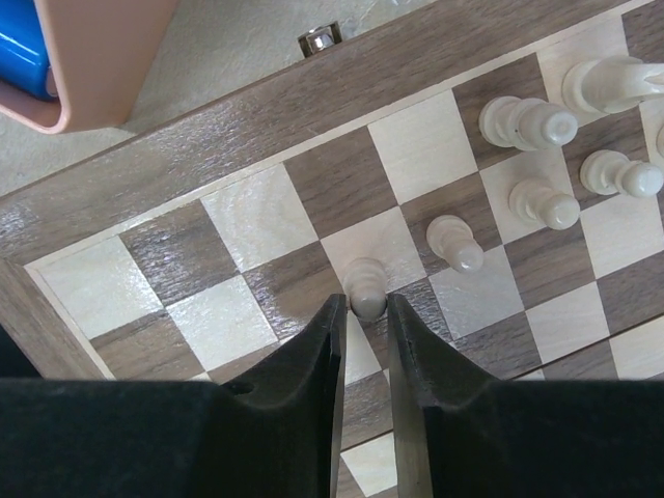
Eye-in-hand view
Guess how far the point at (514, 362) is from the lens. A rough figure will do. 18 centimetres.
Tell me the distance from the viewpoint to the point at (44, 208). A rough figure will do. 15 centimetres.
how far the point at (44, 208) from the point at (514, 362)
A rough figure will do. 18 centimetres.
